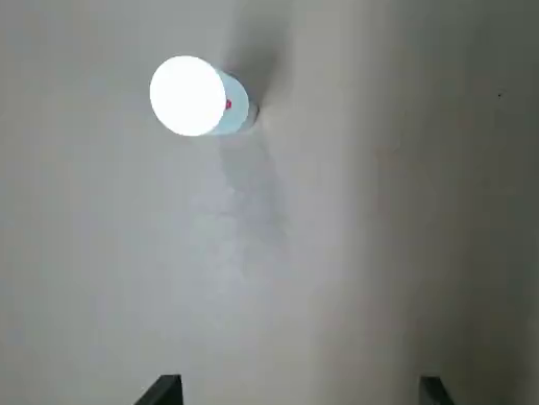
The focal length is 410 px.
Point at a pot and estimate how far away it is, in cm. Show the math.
Location: (193, 97)
Opposite edges: (183, 135), (219, 69)
Size in the image = √((219 - 183)² + (135 - 69)²) = 75 px
Actual size ≈ 5.8 cm
Distance from the camera = focal length · actual size / size in the image = 410 · 5.8 / 75 = 31.7 cm
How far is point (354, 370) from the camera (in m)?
0.589
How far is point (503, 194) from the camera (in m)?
0.520
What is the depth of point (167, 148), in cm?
49.5
